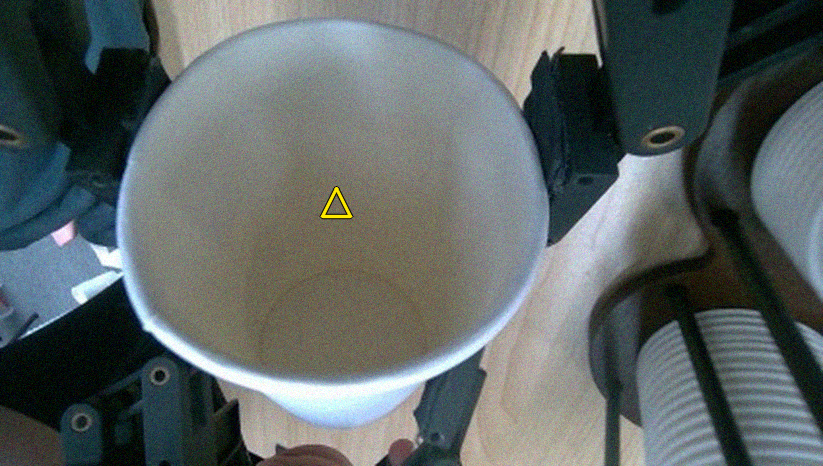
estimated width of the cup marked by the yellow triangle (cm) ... 7
